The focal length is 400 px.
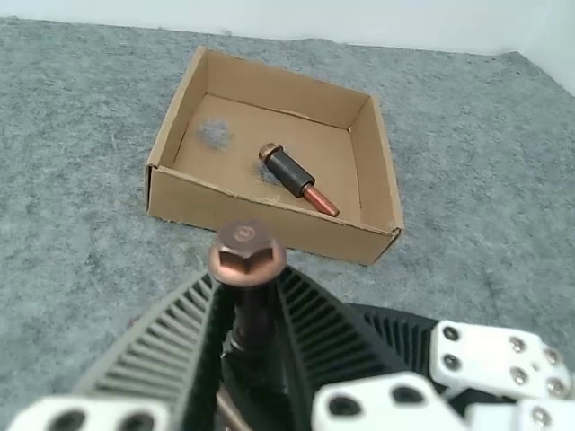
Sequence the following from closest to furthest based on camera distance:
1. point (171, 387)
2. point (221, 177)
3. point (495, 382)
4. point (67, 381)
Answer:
point (171, 387)
point (495, 382)
point (67, 381)
point (221, 177)

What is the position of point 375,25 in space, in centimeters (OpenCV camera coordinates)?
(10.4, -22.5, 47.8)

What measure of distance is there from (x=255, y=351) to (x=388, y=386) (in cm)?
5.6

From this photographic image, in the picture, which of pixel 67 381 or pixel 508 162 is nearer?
pixel 67 381

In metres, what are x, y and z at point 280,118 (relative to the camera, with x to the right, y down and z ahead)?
(-0.005, -0.081, 0.332)

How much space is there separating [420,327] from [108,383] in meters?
0.09

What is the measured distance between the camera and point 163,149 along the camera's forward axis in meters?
0.21

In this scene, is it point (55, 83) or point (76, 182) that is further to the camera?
point (55, 83)

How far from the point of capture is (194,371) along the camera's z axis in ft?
0.26

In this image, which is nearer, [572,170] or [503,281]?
[503,281]

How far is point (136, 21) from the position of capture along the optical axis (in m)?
0.37

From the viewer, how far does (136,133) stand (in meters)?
0.28

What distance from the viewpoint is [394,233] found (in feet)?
0.76

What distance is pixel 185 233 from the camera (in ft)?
0.77

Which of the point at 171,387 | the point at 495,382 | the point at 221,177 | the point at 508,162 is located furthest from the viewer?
the point at 508,162

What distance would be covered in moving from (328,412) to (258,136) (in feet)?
0.85

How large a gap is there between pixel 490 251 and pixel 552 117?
28.4 cm

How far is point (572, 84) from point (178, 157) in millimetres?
578

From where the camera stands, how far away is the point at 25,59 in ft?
0.99

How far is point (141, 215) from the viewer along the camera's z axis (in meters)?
0.24

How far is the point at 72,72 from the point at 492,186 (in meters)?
0.35

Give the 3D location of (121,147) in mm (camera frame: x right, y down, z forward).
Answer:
(-109, -46, 267)

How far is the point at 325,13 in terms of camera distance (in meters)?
0.44
